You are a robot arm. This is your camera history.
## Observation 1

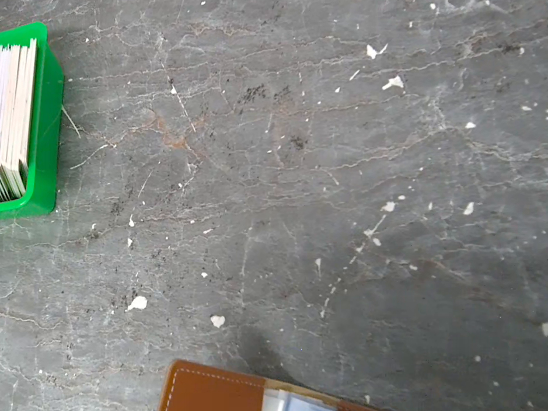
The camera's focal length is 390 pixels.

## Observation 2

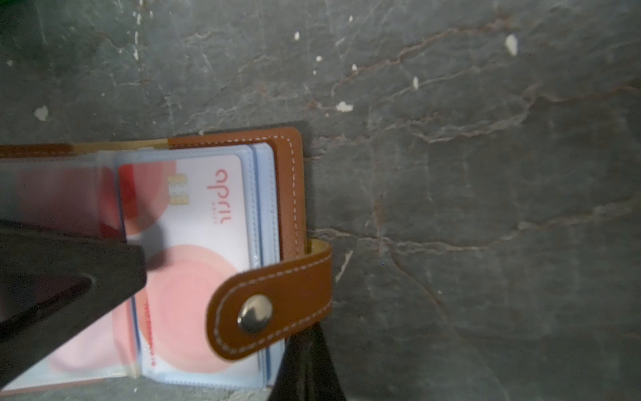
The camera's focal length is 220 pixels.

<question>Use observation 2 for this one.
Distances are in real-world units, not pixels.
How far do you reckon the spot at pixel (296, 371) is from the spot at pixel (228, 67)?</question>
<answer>4.2 inches</answer>
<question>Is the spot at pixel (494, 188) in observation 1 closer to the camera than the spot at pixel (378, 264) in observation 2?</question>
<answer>No</answer>
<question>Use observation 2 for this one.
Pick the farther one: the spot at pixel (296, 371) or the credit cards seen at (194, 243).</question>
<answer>The credit cards seen at (194, 243)</answer>
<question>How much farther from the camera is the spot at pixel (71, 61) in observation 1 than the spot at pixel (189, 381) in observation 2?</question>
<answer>7.7 inches</answer>
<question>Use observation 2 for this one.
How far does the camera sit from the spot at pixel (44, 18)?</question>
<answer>4.1 inches</answer>
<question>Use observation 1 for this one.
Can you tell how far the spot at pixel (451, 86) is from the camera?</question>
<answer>10.4 inches</answer>
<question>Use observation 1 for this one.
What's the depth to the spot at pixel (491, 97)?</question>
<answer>10.3 inches</answer>
